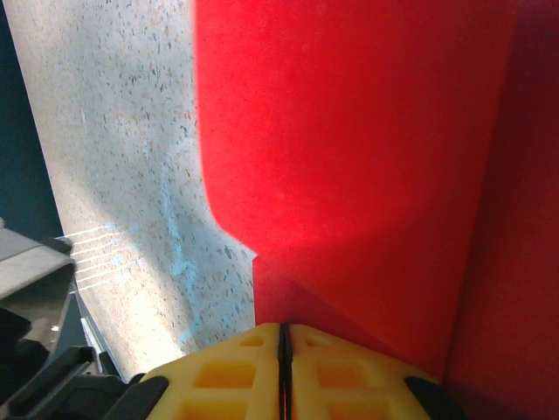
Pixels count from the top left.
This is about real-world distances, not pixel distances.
How far is the spot at pixel [182, 286] away from the spot at pixel [251, 201]?
I get 0.090 m.
What's the distance to the spot at pixel [240, 108] from the camera position?
Approximately 0.086 m.
Is the spot at pixel [251, 201] farther from the camera than the spot at pixel [182, 286], or is it the other way around?
I think the spot at pixel [182, 286].
If I drew a straight line from the spot at pixel [85, 374] to the spot at pixel [389, 227], how long would it be?
I get 0.143 m.
Which has more distance from the camera: the spot at pixel [204, 97] or the spot at pixel [389, 227]?
The spot at pixel [204, 97] lies farther out.
Does the spot at pixel [379, 93] lie farther from the camera than the spot at pixel [85, 374]?
nope
I want to know how far the spot at pixel [240, 108] is from the spot at pixel [204, 97].
About 0.020 m, straight-line.
